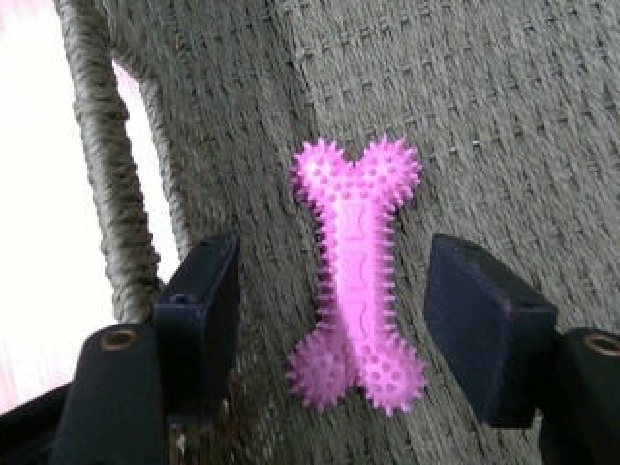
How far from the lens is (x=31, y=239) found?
23.2 centimetres

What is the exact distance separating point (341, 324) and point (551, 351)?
0.112m

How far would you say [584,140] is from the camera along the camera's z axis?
0.202 meters

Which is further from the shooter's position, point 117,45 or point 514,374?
point 117,45

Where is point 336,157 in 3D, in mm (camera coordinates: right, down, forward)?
(11, -32, 183)

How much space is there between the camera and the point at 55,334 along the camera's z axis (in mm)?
224

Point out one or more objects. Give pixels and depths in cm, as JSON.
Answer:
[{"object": "pink bone toy", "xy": [355, 281], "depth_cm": 17.7}]

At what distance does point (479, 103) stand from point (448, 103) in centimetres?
1.4

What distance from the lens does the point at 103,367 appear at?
2.33 inches

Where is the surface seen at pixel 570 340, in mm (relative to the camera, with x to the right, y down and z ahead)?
(42, 17, 69)

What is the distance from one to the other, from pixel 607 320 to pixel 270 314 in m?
0.153

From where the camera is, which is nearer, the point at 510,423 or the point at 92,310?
the point at 510,423

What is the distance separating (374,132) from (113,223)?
5.82 inches

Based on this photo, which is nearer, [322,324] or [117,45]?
[117,45]

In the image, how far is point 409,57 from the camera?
216 millimetres

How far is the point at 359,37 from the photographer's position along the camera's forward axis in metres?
0.220

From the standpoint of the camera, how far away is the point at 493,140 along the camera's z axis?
207 mm

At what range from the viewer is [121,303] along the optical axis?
0.092 meters
